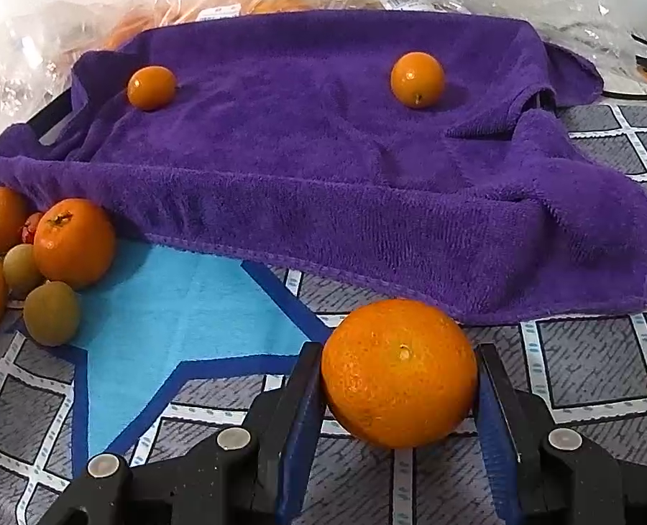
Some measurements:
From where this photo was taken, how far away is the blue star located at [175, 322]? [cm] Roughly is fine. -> Looks like 17 centimeters.
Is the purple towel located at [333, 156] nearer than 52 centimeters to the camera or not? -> Yep.
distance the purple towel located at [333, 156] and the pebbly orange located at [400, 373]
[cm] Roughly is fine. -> I'd say 14 centimeters.
